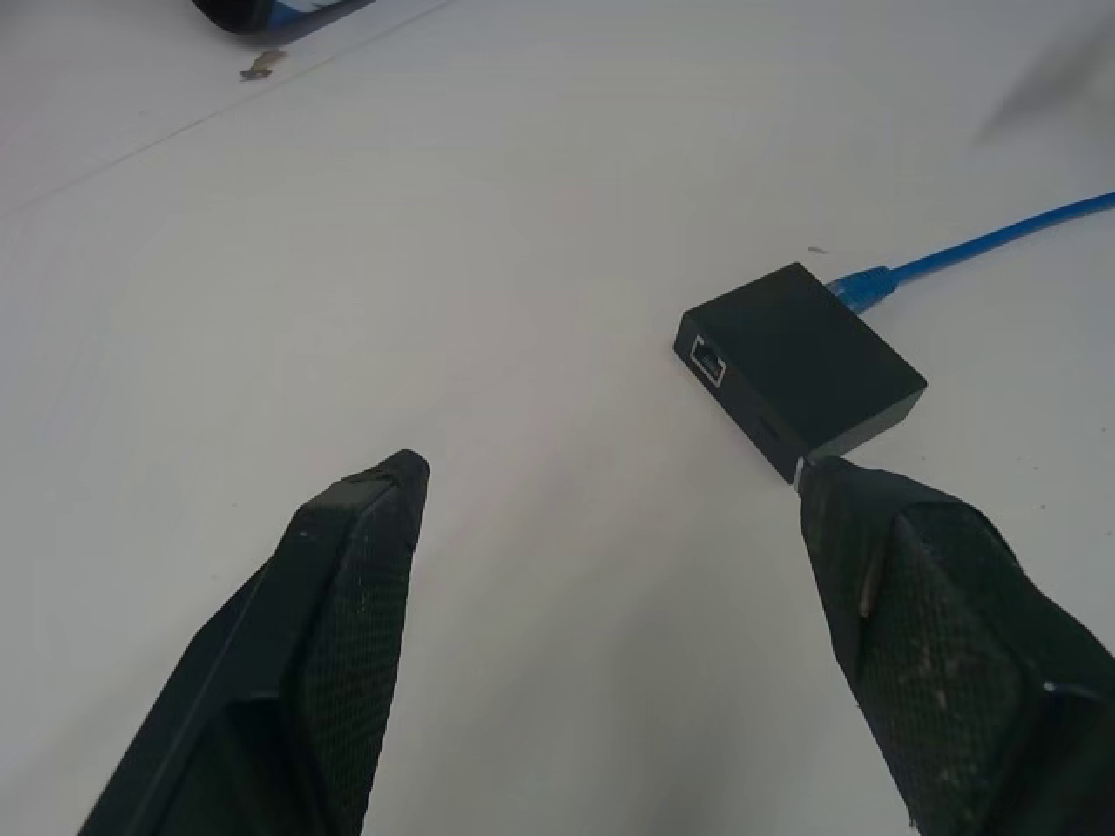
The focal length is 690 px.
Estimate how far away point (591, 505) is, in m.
0.19
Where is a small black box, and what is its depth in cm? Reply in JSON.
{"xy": [798, 373], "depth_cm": 18.9}
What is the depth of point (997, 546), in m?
0.07
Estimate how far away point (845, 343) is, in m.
0.19
